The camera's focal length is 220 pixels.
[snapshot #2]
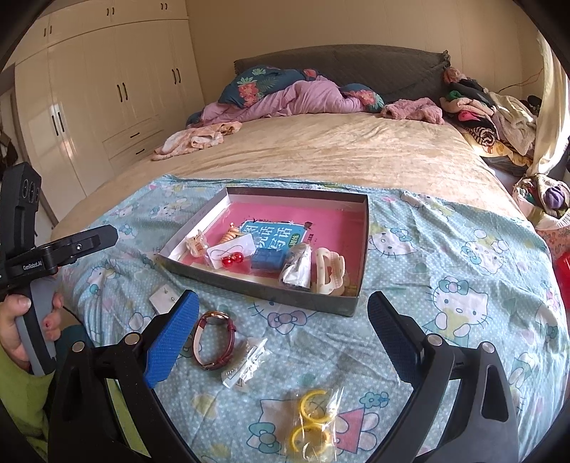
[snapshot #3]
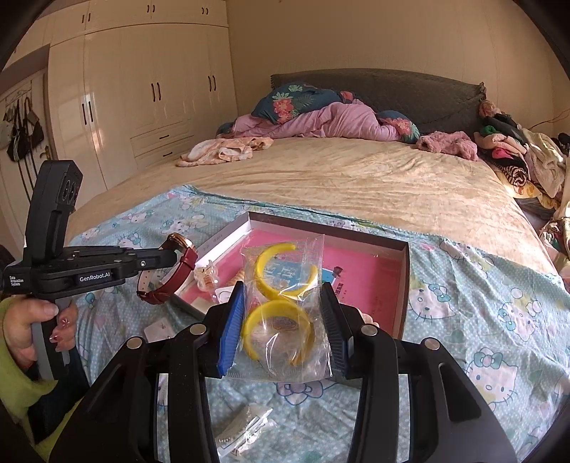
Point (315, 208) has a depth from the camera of 49.5 cm.
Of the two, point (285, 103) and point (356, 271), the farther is point (285, 103).
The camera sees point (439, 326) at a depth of 20.8 cm.
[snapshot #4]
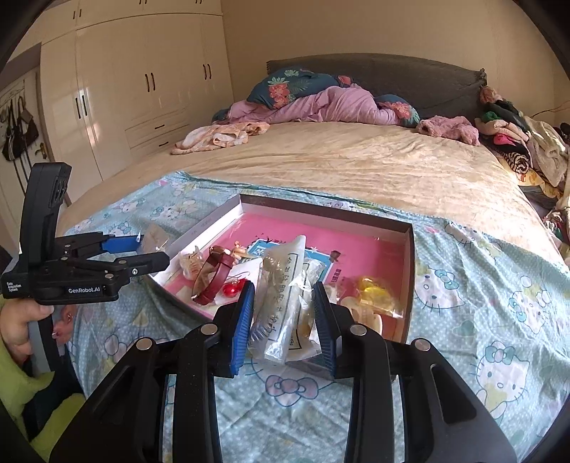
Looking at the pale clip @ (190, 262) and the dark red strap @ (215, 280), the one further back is the pale clip.
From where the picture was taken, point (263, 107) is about 129.1 cm away.
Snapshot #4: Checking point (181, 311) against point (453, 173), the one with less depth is point (181, 311).
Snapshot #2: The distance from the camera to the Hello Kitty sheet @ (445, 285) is 22.9 cm.
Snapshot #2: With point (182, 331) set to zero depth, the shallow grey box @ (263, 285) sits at 15.9 cm.
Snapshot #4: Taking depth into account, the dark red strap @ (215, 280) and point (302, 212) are 18.5 cm apart.
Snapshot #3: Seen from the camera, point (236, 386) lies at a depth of 18.4 cm.
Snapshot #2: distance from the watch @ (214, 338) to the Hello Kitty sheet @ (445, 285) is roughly 31.1 cm
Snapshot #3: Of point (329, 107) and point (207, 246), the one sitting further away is point (329, 107).
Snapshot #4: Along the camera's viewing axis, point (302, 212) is 35.4 cm out.
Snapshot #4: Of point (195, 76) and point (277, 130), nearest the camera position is point (277, 130).
